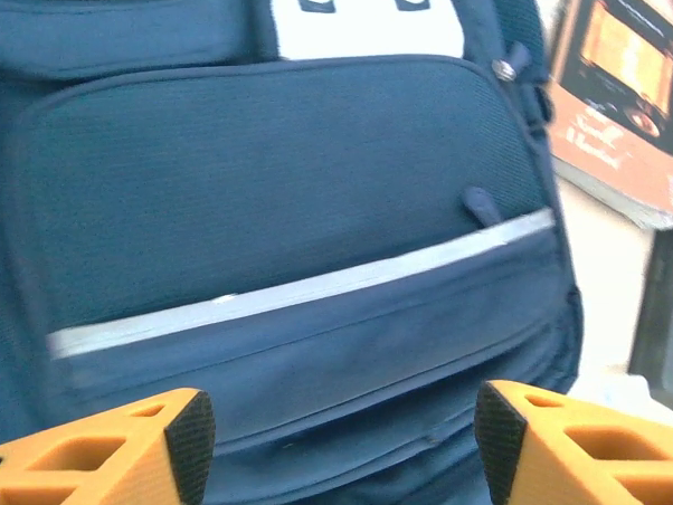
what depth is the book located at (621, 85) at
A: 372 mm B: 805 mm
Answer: A
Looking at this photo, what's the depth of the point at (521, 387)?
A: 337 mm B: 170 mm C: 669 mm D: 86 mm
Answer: D
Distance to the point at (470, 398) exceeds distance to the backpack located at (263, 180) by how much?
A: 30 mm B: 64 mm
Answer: A
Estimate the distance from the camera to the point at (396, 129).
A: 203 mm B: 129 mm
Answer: A
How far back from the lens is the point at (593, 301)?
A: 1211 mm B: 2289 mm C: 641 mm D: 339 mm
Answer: D
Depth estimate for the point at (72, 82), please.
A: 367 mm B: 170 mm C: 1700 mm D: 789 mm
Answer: B
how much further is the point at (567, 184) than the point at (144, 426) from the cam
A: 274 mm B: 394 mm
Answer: A
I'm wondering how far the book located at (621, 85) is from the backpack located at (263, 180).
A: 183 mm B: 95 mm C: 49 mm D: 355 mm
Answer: D
